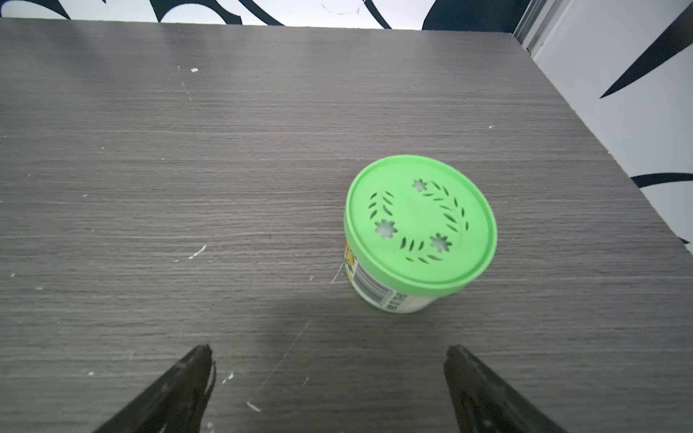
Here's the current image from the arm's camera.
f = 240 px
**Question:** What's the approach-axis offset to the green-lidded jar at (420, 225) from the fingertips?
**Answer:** roughly 4.0 centimetres

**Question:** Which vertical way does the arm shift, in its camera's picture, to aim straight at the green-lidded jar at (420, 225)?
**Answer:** up

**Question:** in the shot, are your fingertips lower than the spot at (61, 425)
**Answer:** no

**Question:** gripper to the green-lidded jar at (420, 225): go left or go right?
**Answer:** right

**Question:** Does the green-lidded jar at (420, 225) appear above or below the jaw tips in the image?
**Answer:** above

